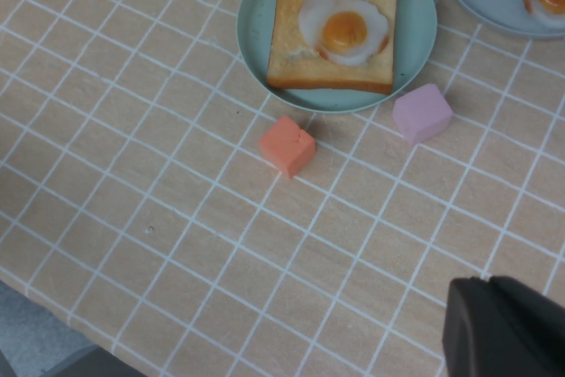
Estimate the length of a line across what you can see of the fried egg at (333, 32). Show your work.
Real size ≈ 8.1 cm
Edges: (301, 32), (388, 32)
Apparent size = 388 − 301 = 87 px
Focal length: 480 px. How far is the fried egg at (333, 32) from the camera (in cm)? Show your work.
Distance = focal length × real size ÷ apparent size = 480 × 8.1 ÷ 87 = 44.7 cm
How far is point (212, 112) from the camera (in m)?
0.461
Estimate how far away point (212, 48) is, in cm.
48.0
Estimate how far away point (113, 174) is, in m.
0.451
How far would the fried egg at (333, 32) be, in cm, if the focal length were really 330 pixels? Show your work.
Distance = focal length × real size ÷ apparent size = 330 × 8.1 ÷ 87 = 30.7 cm
